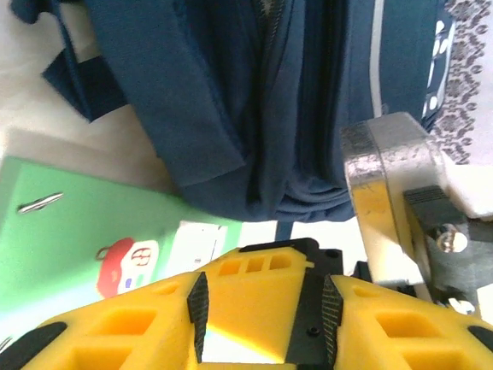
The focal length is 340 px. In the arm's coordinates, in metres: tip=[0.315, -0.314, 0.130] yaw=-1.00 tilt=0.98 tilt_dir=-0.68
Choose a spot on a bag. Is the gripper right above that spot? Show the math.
Bag: pixel (213, 102)
Where the gripper would land: (88, 219)
Offset right in the picture ≈ 0.032 m
Offset up in the picture ≈ 0.052 m
Picture right, in the arm's axes = (cos(yaw), sin(yaw)) = (cos(-1.00), sin(-1.00)) = (0.540, -0.841)
Picture up, in the arm's axes = (-sin(yaw), cos(yaw)) = (0.841, 0.540)
Move = offset right × picture right + offset up × picture up = 0.032 × (0.540, -0.841) + 0.052 × (0.841, 0.540) = (0.061, 0.001) m
New position = tip + move = (0.315, -0.314) + (0.061, 0.001) = (0.376, -0.313) m
Distance to move = √(0.061² + 0.001²) = 0.061 m
Lined up (within 0.02 m)? 0.061 ≥ 0.02, so no
